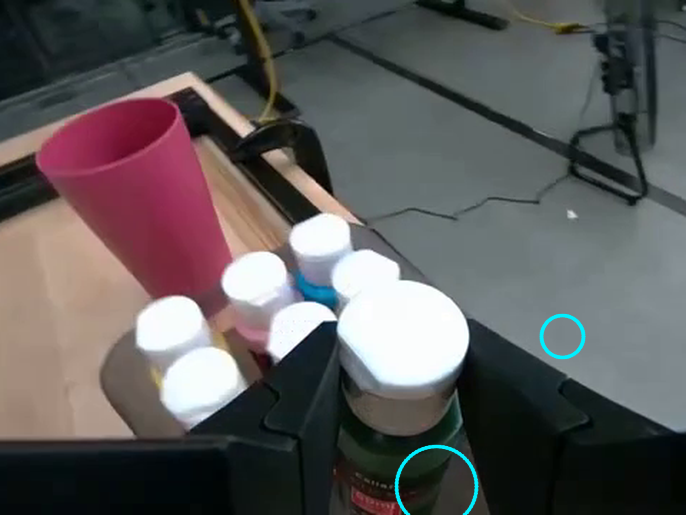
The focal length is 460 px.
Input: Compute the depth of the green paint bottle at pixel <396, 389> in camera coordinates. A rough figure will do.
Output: 9 centimetres
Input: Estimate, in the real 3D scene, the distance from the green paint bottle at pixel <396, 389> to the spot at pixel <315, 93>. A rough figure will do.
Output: 256 centimetres
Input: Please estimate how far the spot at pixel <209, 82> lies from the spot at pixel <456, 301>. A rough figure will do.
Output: 205 centimetres
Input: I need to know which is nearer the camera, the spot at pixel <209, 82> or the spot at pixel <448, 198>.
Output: The spot at pixel <448, 198>
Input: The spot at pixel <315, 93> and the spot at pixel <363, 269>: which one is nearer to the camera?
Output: The spot at pixel <363, 269>
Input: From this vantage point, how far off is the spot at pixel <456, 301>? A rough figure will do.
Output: 137 centimetres
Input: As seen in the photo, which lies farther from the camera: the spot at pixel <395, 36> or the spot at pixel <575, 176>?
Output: The spot at pixel <395, 36>
